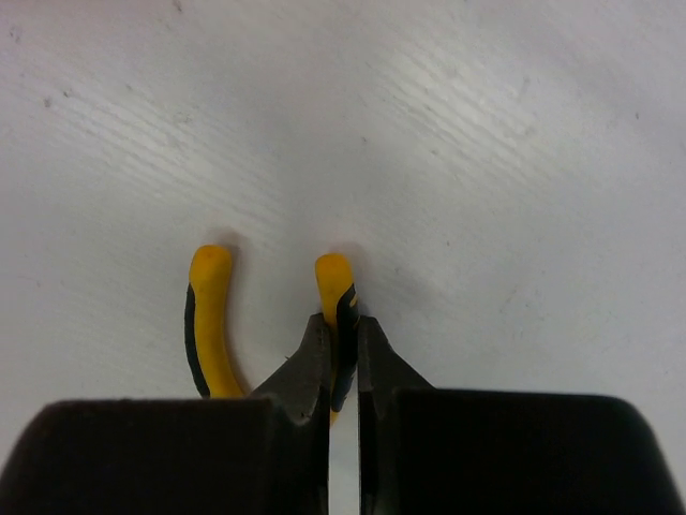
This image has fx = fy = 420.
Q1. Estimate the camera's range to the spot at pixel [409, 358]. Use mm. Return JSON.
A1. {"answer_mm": 156}

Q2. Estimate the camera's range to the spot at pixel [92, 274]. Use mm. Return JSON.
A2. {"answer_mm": 141}

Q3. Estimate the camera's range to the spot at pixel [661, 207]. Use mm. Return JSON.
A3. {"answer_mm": 136}

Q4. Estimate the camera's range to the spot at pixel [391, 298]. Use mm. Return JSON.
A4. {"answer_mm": 146}

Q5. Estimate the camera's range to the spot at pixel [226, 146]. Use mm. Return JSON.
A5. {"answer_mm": 126}

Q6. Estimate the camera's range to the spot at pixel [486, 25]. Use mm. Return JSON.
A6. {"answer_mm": 114}

